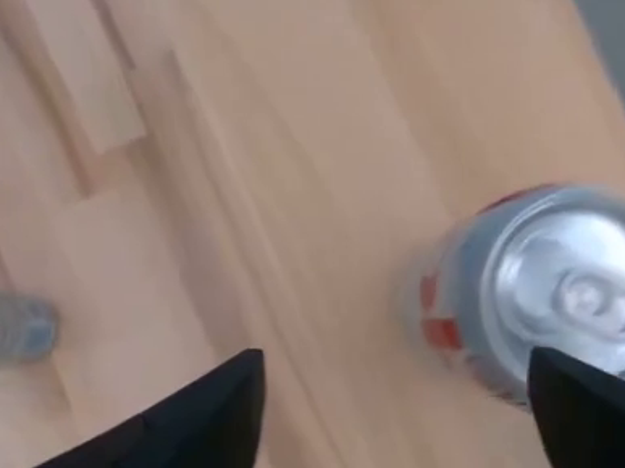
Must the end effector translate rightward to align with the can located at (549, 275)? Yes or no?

yes

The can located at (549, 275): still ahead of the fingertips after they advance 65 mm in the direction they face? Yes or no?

no

